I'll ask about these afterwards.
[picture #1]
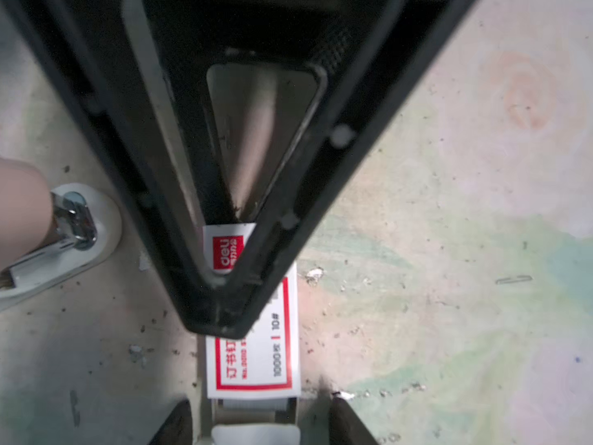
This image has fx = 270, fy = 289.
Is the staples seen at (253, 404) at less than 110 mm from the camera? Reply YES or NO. YES
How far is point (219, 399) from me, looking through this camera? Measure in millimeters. approx. 84 mm
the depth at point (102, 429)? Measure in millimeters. approx. 83 mm
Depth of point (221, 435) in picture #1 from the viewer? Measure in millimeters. approx. 86 mm
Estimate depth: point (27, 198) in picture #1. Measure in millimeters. approx. 58 mm
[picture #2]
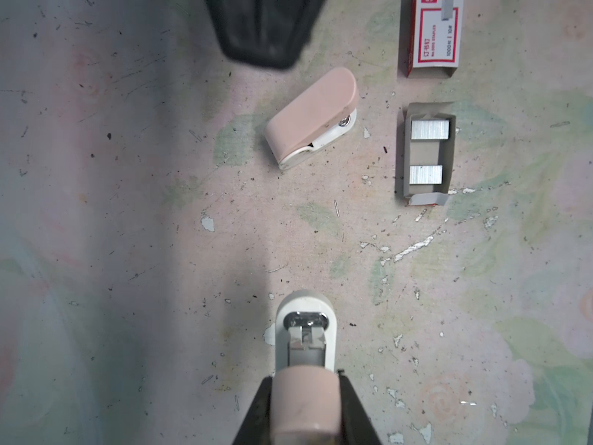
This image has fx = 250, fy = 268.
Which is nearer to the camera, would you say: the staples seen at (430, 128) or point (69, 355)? the staples seen at (430, 128)
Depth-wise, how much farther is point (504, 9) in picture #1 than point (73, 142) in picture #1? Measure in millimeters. approx. 26 mm
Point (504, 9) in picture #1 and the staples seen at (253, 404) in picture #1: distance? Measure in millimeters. approx. 165 mm
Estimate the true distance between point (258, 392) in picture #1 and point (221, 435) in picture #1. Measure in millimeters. approx. 20 mm
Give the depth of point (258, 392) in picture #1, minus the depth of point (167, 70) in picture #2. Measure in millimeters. -117 mm
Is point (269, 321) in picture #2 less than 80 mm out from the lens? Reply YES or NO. NO
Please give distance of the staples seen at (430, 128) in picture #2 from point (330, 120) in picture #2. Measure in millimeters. approx. 78 mm
